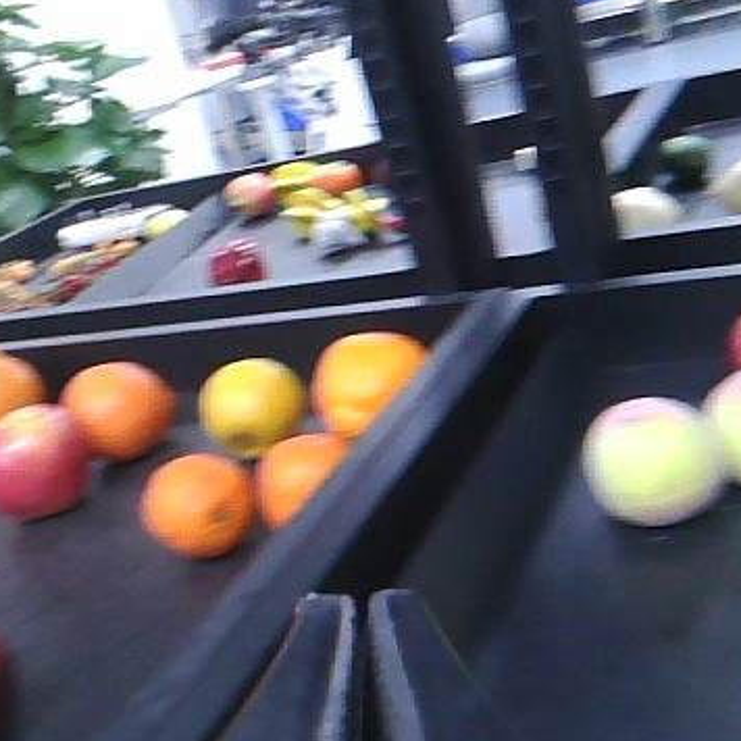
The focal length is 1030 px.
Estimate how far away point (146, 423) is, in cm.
93.3
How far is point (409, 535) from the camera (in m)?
0.624
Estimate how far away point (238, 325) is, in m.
1.027
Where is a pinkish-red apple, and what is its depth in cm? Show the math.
Position in the image: (32, 456)
Edge pixels: (16, 411), (42, 516)
Size in pixels = √((42 − 16)² + (516 − 411)²) = 108 px
Real size ≈ 9.2 cm
Distance from the camera = focal length × real size ÷ size in pixels = 1030 × 9.2 ÷ 108 = 87.7 cm
